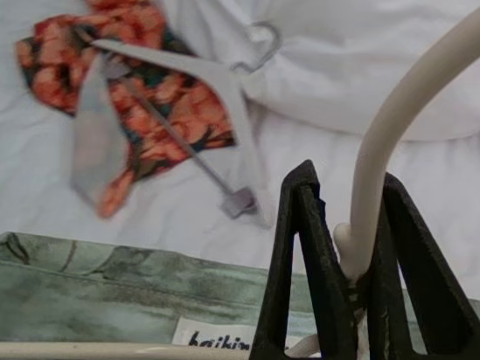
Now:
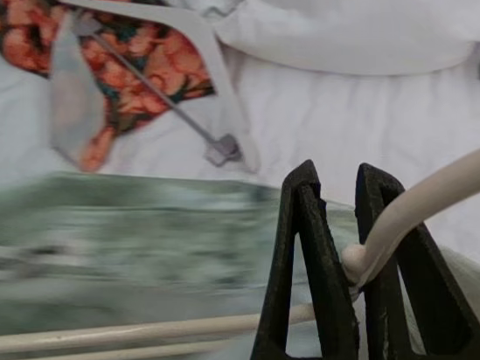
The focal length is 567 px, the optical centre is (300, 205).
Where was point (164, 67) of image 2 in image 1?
[188, 116]
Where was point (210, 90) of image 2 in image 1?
[231, 141]
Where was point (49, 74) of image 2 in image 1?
[75, 114]
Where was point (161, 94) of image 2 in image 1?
[182, 142]
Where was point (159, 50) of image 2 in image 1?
[185, 99]
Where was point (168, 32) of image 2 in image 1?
[194, 82]
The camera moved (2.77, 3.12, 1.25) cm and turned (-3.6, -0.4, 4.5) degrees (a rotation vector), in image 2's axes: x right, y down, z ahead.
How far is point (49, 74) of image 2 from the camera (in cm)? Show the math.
In image 1: (75, 114)
Lens distortion: small
Without the rotation = (75, 114) rotated by (3.6, 0.4, -4.5) degrees = (69, 95)
Shift in y = 95 - 74 = 21 px
Pixels from centre = 95 - 205 = -110 px
Depth = (focal length * move down - pixels from centre * move ahead) / shift = (567 * 3.12 - (-110) * 1.25) / 21 = (1769.04 - (-137.5)) / 21 = 1906.54 / 21 = 90.8 cm
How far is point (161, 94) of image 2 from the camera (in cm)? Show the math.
In image 1: (182, 142)
Lens distortion: small
Without the rotation = (182, 142) rotated by (3.6, 0.4, -4.5) degrees = (179, 115)
Shift in y = 115 - 94 = 21 px
Pixels from centre = 115 - 205 = -90 px
Depth = (focal length * move down - pixels from centre * move ahead) / shift = (567 * 3.12 - (-90) * 1.25) / 21 = (1769.04 - (-112.5)) / 21 = 1881.54 / 21 = 89.6 cm
